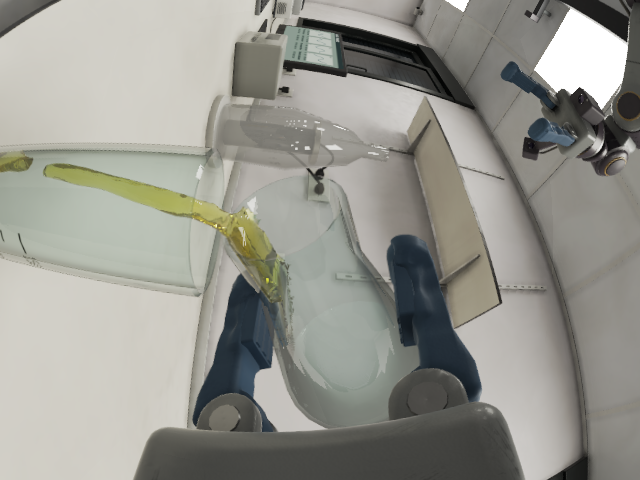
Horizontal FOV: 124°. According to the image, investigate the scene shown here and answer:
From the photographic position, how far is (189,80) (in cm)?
43.8

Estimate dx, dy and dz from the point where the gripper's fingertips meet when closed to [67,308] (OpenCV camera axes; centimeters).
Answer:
(-23.4, 4.7, 7.4)

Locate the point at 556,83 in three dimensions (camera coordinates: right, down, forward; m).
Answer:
(1.294, -0.856, 1.095)

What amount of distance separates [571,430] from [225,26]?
1.85 meters

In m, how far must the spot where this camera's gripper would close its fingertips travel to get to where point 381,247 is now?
0.94

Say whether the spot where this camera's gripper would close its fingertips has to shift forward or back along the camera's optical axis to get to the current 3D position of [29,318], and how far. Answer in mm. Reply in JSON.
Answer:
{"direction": "forward", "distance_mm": 20}

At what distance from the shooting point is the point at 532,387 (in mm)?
835

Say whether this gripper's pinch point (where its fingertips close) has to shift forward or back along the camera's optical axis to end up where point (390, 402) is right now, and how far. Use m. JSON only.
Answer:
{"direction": "back", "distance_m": 0.064}

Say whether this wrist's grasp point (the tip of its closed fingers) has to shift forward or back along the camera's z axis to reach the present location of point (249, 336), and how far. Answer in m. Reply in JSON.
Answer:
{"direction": "back", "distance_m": 0.031}

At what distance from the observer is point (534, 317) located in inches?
39.62

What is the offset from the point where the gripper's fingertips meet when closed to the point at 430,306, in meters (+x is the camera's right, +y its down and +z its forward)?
(0.028, 0.005, -0.041)

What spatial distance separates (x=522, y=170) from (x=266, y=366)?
1864 mm

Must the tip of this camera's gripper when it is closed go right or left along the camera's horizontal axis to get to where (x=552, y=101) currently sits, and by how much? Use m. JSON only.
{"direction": "right", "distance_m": 0.257}

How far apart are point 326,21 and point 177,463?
3.14 m

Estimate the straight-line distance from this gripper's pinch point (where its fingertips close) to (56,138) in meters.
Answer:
0.23

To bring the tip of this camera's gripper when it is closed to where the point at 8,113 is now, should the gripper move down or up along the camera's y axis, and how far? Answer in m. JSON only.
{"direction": "up", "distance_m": 0.095}

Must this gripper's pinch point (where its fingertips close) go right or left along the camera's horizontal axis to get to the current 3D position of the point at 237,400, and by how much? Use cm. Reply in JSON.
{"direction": "left", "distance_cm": 2.6}

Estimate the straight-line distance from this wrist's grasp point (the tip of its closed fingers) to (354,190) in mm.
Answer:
1063

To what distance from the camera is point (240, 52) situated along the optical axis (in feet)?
2.33

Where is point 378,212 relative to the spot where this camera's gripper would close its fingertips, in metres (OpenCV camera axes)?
(0.220, -0.120, 0.998)
